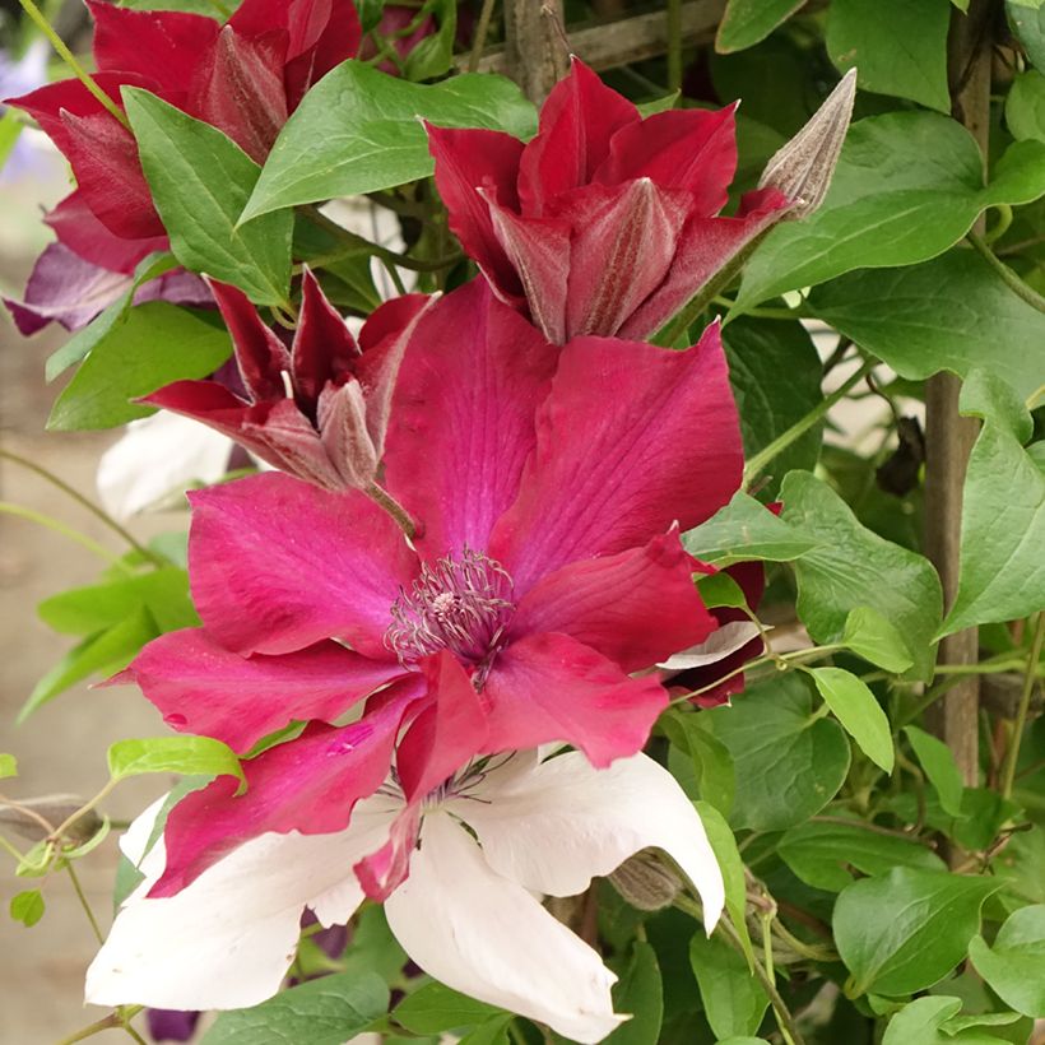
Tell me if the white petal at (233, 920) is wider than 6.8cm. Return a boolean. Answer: False
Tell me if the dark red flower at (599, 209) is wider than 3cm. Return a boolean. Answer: True
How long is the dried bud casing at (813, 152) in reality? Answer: 3.1cm
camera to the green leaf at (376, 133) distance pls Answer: 43.9cm
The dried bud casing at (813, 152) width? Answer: 1.0cm
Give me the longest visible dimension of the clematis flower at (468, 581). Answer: 14.2cm
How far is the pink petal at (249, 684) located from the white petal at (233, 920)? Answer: 4.3cm
